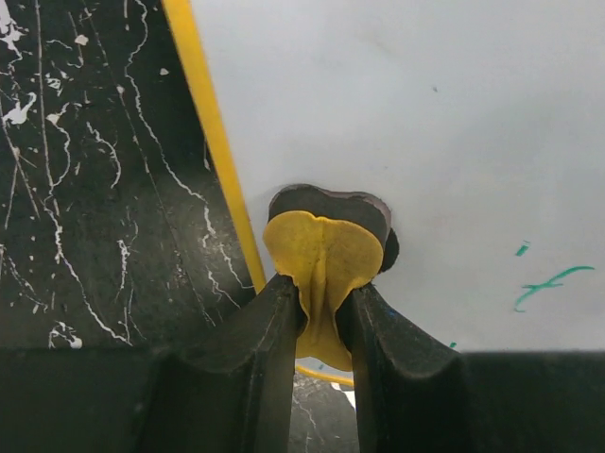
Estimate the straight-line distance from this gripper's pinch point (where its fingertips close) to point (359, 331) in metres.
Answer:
0.05

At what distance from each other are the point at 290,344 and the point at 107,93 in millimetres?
197

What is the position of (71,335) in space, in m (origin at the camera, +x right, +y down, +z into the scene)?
(-0.125, 0.059, 0.227)

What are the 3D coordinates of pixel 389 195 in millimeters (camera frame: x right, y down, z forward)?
(28, -10, 127)

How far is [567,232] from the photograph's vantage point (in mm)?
126

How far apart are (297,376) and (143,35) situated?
0.726ft

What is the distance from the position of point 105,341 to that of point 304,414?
0.12 metres

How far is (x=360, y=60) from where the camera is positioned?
0.10 meters

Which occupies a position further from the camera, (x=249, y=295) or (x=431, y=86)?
(x=249, y=295)

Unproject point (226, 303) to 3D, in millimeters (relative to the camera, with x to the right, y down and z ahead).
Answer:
(-43, 44, 238)

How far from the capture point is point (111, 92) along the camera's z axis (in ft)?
0.80

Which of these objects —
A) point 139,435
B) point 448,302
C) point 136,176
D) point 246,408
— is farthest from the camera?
point 136,176

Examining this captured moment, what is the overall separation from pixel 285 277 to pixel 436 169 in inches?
2.28

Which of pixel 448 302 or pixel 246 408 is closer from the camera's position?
pixel 246 408

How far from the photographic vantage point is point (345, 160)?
12.0 centimetres

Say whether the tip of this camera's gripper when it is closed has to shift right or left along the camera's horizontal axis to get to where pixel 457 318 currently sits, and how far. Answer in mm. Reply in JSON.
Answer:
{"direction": "right", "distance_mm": 55}

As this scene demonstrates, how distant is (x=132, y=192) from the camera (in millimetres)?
239

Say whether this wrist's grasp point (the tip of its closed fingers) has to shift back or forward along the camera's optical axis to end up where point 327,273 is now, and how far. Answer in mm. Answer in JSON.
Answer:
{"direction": "back", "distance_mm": 24}

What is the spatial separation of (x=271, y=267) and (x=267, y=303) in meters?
0.04

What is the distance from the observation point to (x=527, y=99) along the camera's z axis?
101 mm

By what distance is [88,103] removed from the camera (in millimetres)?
241

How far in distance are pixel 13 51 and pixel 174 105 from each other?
0.09 metres

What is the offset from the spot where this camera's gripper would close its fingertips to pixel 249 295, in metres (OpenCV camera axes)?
(-0.038, 0.021, 0.091)

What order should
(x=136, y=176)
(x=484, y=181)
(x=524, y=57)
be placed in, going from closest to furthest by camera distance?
(x=524, y=57)
(x=484, y=181)
(x=136, y=176)

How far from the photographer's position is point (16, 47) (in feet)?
0.79

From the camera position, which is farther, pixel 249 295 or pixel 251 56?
pixel 249 295

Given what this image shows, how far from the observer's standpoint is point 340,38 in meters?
0.10
